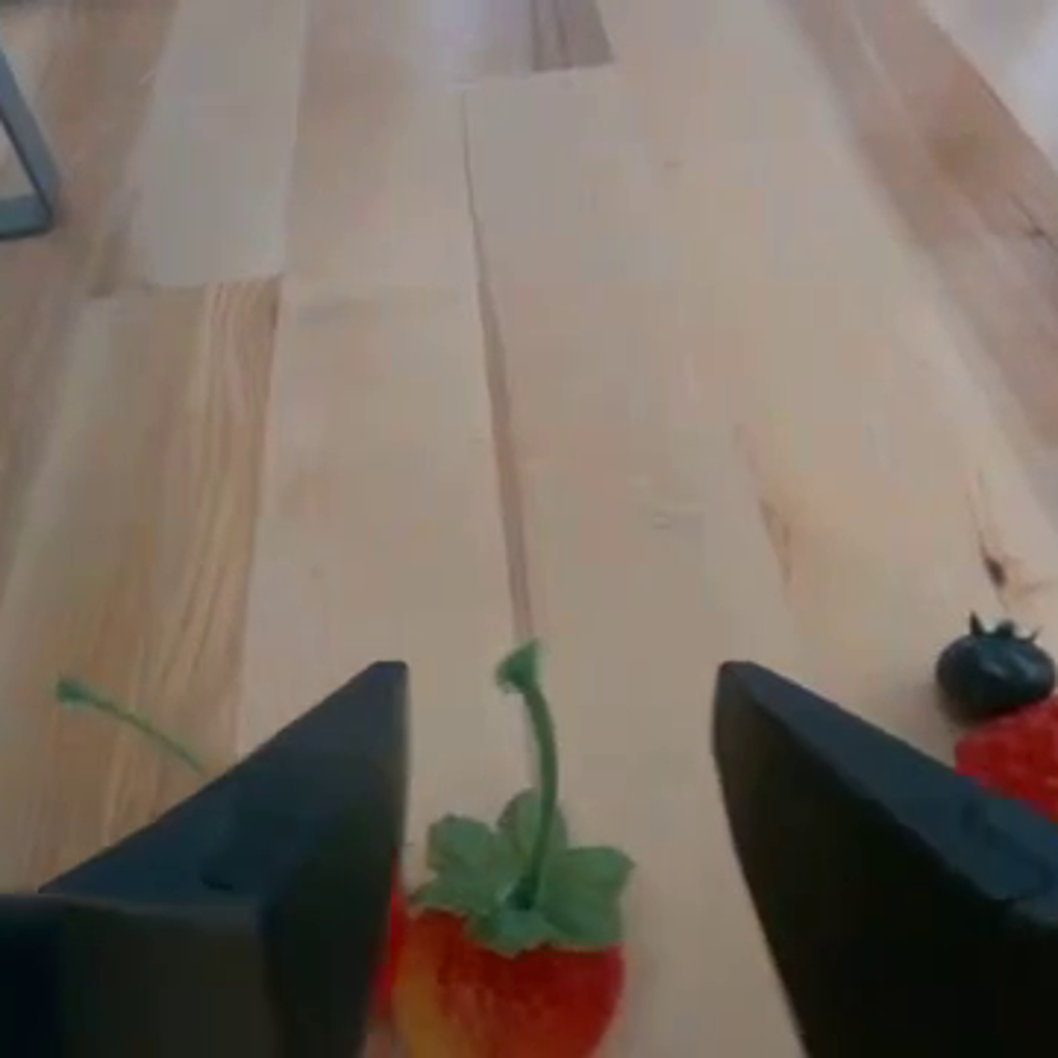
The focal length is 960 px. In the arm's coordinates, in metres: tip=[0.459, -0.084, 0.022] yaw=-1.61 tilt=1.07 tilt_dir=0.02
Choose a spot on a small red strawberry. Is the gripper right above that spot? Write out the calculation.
Small red strawberry: pixel (501, 956)
Going straight down, the gripper lands at: (586, 816)
Error right in the image ≈ -0.010 m
Error up in the image ≈ -0.022 m
Image right, in the arm's axes = (cos(yaw), sin(yaw)) = (cos(-1.61), sin(-1.61)) = (-0.039, -0.999)
Image up, in the arm's axes = (-sin(yaw), cos(yaw)) = (0.999, -0.039)
Move = error right · image right + error up · image up = -0.010 · (-0.039, -0.999) + (-0.022) · (0.999, -0.039) = (-0.022, 0.011) m
Target = tip + move = (0.459, -0.084) + (-0.022, 0.011) = (0.437, -0.073) m
Distance to move = √((-0.022)² + 0.011²) = 0.025 m
Lined up (within 0.02 m)? 0.025 ≥ 0.02, so no
